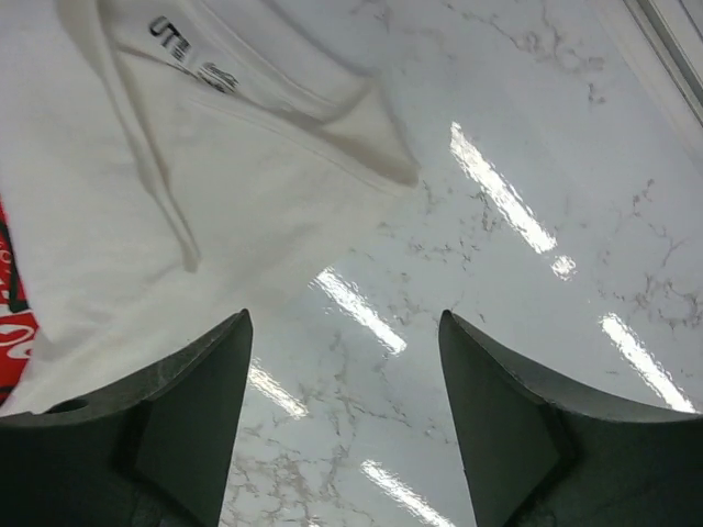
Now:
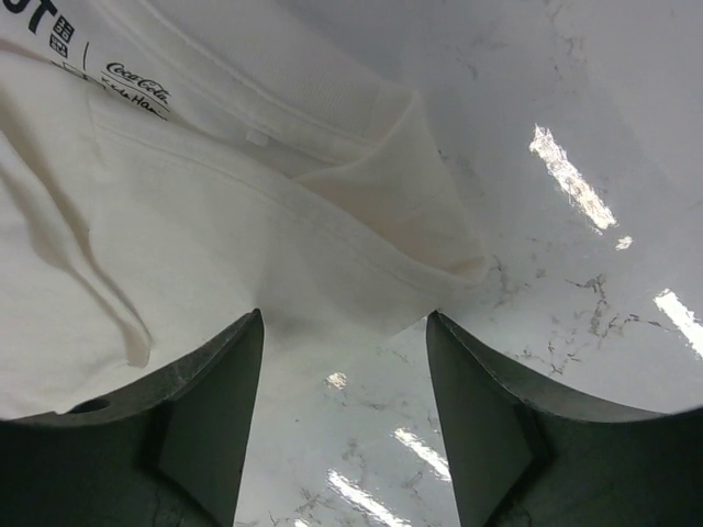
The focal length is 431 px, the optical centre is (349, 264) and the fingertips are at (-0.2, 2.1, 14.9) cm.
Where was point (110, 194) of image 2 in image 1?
[189, 143]
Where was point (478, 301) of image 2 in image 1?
[416, 211]
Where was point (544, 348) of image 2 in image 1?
[457, 243]
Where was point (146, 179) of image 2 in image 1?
[215, 133]
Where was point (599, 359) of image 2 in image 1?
[490, 248]
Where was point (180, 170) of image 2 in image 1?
[238, 127]
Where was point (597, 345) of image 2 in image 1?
[487, 238]
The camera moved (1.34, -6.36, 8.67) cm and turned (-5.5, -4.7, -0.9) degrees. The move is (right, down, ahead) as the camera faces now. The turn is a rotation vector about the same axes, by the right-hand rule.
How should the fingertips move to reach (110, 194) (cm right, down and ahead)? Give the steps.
In image 1: (189, 143)
Lens distortion: small
Corrected for the turn = (189, 143) rotated by (5.5, 4.7, 0.9) degrees = (226, 99)
Shift in x = 226 - 110 = 116 px
Pixels from centre = 226 - 349 = -123 px
Depth = (focal length · move right - pixels from centre · move ahead) / shift = (431 · 1.34 - (-123) · 8.67) / 116 = (577.54 - (-1066.41)) / 116 = 1643.95 / 116 = 14.2 cm
Right of the camera = (x - centre x) · depth / focal length = (110 - 349) · 14.2 / 431 = -7.9 cm
Down from the camera = (y - centre y) · depth / focal length = (194 - 264) · 14.2 / 431 = -2.3 cm
Offset = (right, down, depth) - fingertips = (-7.9, -2.3, 14.2) - (-0.2, 2.1, 14.9) = (-7.7, -4.4, -0.7) cm
Between the fingers? no
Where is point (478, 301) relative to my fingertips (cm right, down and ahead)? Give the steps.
In image 1: (416, 211)
Lens distortion: small
Corrected for the turn = (416, 211) rotated by (5.5, 4.7, 0.9) degrees = (455, 168)
Shift in y = 168 - 301 = -133 px
Pixels from centre = 168 - 264 = -96 px
Depth = (focal length · move down - pixels from centre · move ahead) / shift = (431 · (-6.36) - (-96) · 8.67) / (-133) = (-2741.16 - (-832.32)) / (-133) = -1908.84 / (-133) = 14.4 cm
Right of the camera = (x - centre x) · depth / focal length = (478 - 349) · 14.4 / 431 = 4.3 cm
Down from the camera = (y - centre y) · depth / focal length = (301 - 264) · 14.4 / 431 = 1.2 cm
Offset = (right, down, depth) - fingertips = (4.3, 1.2, 14.4) - (-0.2, 2.1, 14.9) = (4.5, -0.9, -0.5) cm
Between the fingers? maybe
